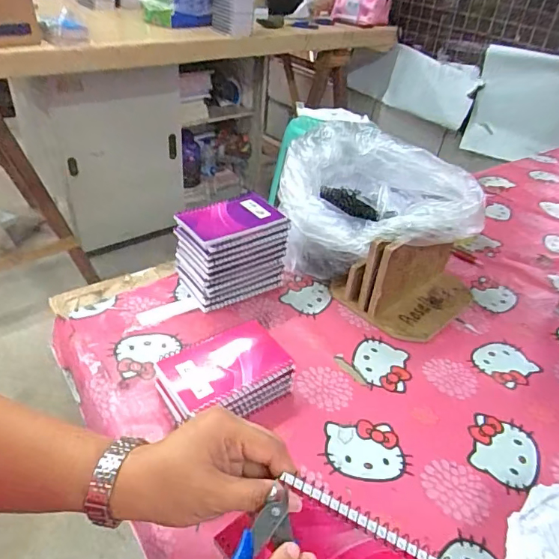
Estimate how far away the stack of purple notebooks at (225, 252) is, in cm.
66.3
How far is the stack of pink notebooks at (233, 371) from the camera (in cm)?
52.2
